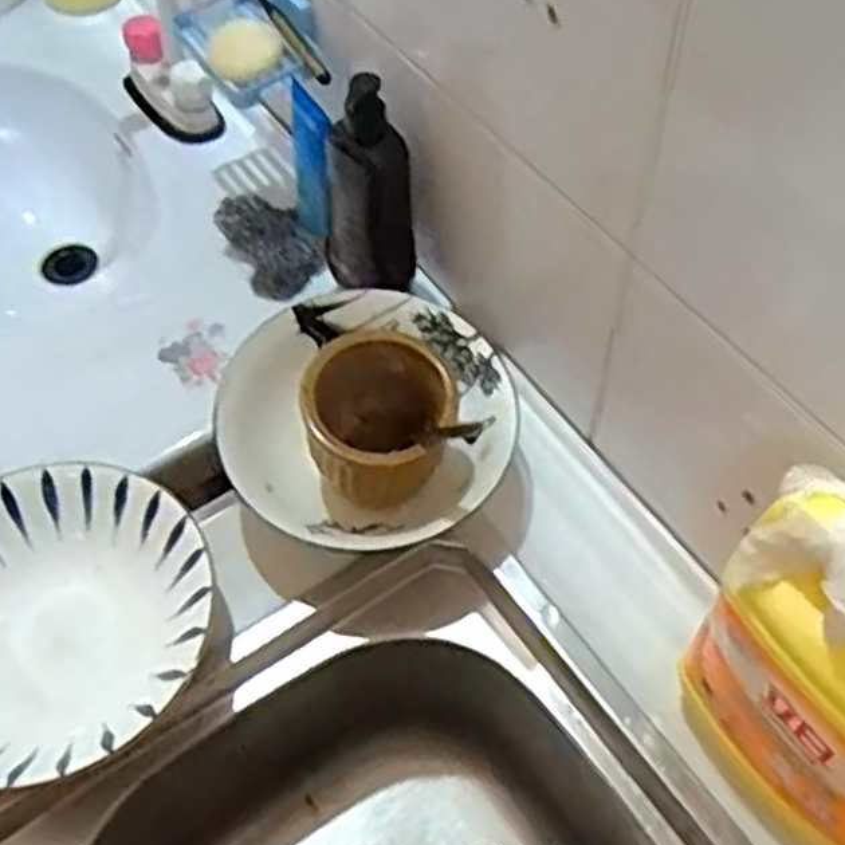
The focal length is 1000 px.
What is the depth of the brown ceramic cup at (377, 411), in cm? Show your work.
Opposite edges: (377, 330), (377, 515)
Actual size ≈ 12.3 cm
Size in the image = 515 - 330 = 185 px
Distance = focal length * actual size / size in the image = 1000 * 12.3 / 185 = 66.5 cm
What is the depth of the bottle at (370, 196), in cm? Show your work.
Opposite edges: (372, 73), (370, 288)
Actual size ≈ 16.8 cm
Size in the image = sqrt((372 - 370)^2 + (288 - 73)^2) = 215 px
Distance = focal length * actual size / size in the image = 1000 * 16.8 / 215 = 78.1 cm
